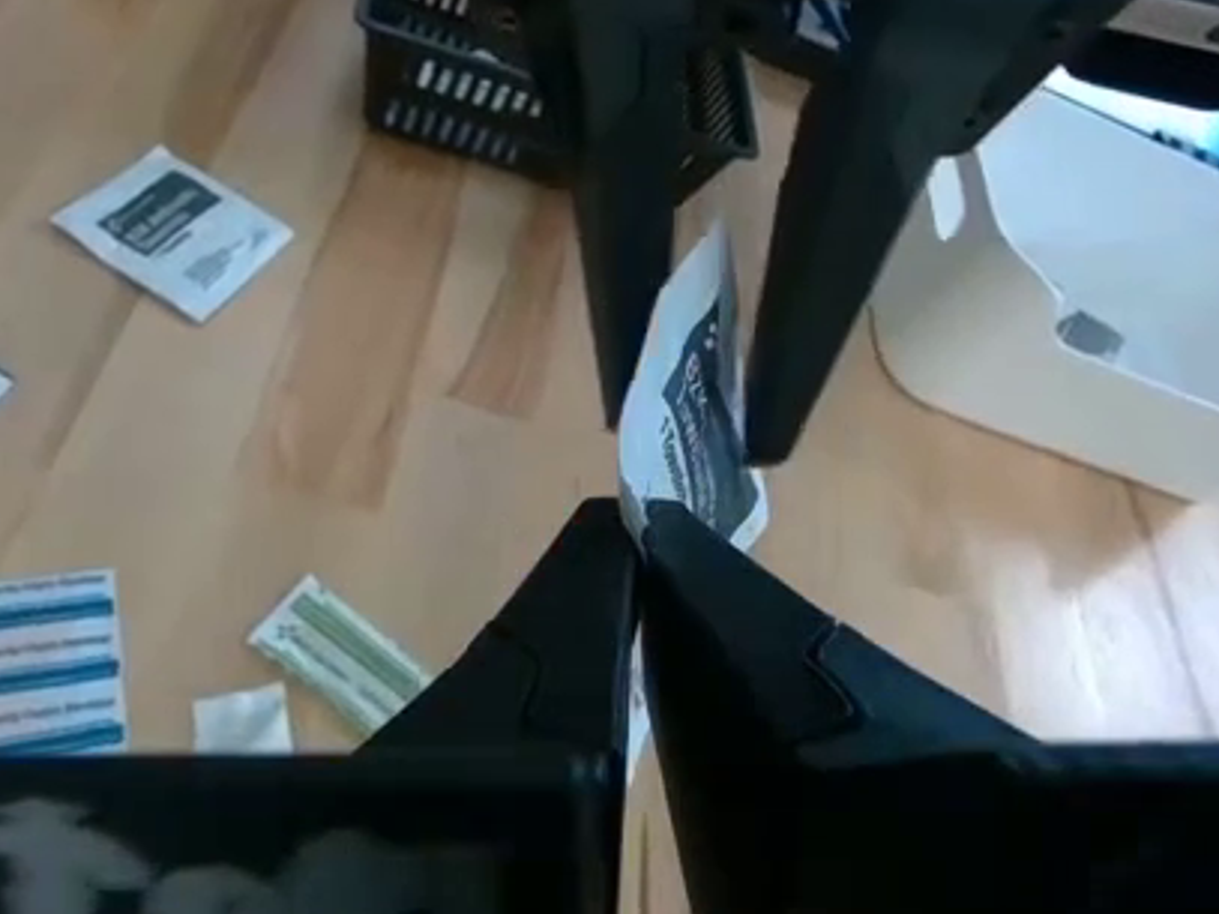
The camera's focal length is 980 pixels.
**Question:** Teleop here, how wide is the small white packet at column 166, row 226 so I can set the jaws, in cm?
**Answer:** 5.6 cm

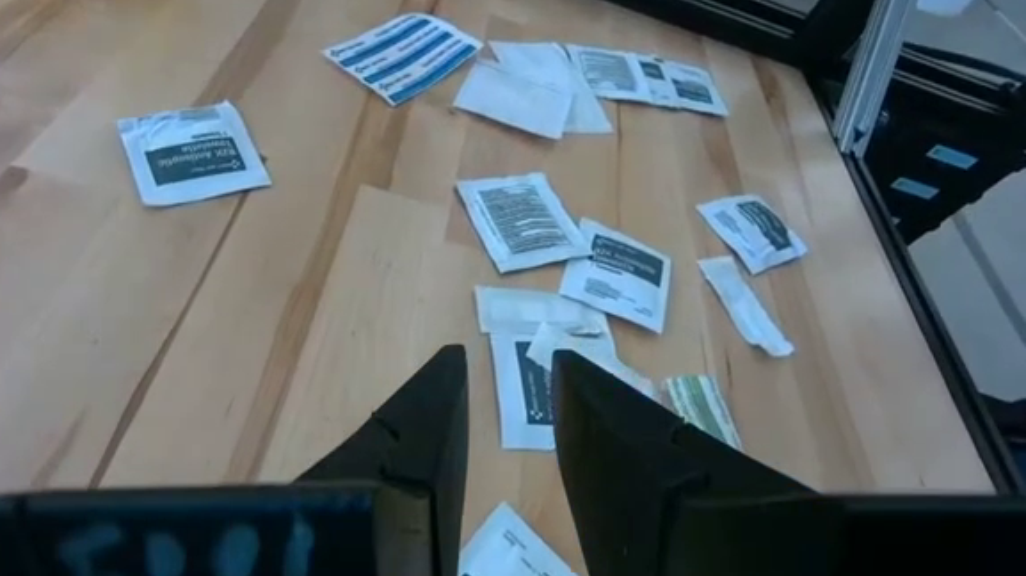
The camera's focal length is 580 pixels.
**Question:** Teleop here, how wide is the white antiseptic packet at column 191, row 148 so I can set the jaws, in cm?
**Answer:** 5.0 cm

